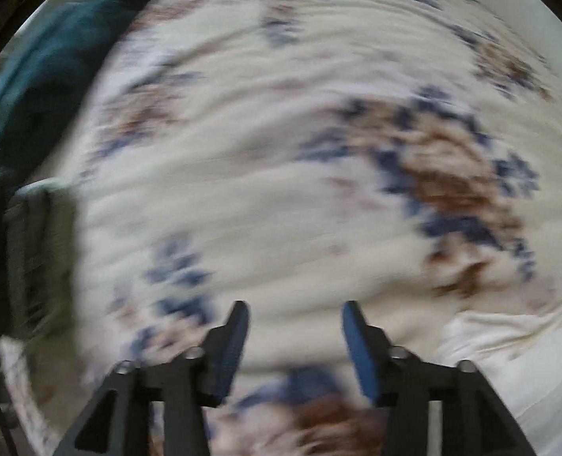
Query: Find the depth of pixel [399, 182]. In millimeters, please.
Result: Maybe 159 mm.
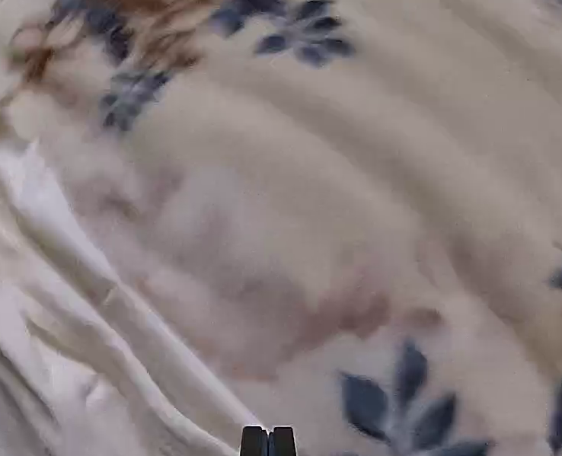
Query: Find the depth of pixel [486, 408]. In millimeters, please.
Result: Maybe 176 mm.
